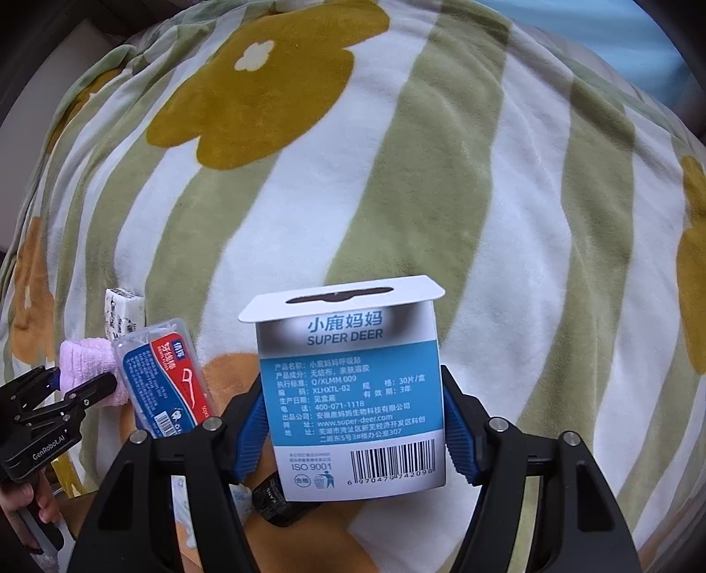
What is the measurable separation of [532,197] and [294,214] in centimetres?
15.3

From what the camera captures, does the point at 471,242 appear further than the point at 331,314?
Yes

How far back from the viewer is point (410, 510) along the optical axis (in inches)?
4.95

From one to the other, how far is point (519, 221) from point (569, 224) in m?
0.041

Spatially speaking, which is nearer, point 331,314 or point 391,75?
point 331,314

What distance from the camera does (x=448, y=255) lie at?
14.1 centimetres

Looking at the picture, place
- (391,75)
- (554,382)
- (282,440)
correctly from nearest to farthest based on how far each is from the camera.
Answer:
(282,440) < (554,382) < (391,75)

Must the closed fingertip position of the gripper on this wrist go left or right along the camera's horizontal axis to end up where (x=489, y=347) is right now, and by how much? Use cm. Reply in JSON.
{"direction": "right", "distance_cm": 7.2}

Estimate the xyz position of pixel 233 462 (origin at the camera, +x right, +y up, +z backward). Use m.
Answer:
(-0.036, -0.047, -0.064)

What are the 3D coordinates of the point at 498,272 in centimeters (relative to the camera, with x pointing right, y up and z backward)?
(8.2, 1.7, -13.7)

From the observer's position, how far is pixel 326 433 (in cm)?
9.2

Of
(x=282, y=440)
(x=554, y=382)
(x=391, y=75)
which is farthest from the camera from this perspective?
(x=391, y=75)

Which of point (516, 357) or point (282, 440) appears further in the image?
point (516, 357)

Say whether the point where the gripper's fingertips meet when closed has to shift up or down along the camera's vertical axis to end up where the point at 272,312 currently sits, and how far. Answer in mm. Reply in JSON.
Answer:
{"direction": "up", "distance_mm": 32}

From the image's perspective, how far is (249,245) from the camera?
6.15 inches

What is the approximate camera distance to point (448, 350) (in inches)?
5.33

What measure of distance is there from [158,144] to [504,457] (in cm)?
34.7

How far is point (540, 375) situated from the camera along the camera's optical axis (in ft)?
0.409

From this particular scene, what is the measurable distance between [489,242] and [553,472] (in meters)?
0.124

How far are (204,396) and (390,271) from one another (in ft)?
0.463

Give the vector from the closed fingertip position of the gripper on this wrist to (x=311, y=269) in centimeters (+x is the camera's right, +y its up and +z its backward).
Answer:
(-2.5, 5.4, -1.9)

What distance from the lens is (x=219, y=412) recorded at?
0.148 m

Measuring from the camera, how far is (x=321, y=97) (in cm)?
15.9

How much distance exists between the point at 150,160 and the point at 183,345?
7.88 inches

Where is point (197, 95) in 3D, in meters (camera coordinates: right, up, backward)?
(-0.164, 0.217, -0.187)

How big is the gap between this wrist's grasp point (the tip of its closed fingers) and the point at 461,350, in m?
0.057

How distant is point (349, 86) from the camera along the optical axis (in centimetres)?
15.5
